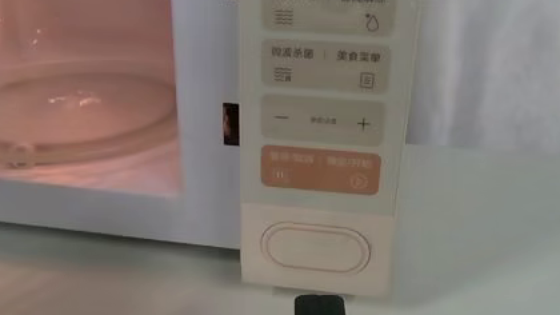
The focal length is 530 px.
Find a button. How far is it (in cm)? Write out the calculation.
Position in the image: (312, 247)
Opposite edges: (261, 243), (370, 252)
Span in the image = sqrt((370 - 261)^2 + (252 - 243)^2) = 109 px
Real span ≈ 5.8 cm
Depth = focal length * real span / span in the image = 530 * 5.8 / 109 = 28.2 cm
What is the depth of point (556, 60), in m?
0.54
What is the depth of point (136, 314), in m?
0.28
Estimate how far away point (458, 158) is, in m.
0.48
